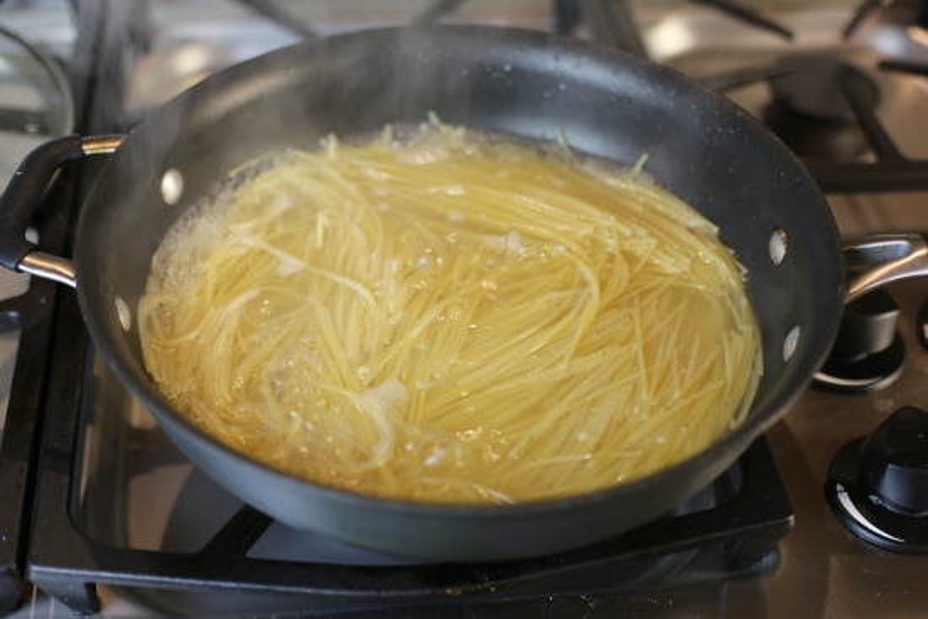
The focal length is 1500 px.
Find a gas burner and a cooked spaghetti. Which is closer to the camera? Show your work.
Gas burner: pixel (819, 108), depth ≈ 74.0 cm
Cooked spaghetti: pixel (453, 321), depth ≈ 62.2 cm
Comparison: 62.2 < 74.0
Answer: cooked spaghetti
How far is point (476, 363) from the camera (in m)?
0.608
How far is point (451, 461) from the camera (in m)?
0.576
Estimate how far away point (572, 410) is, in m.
0.595
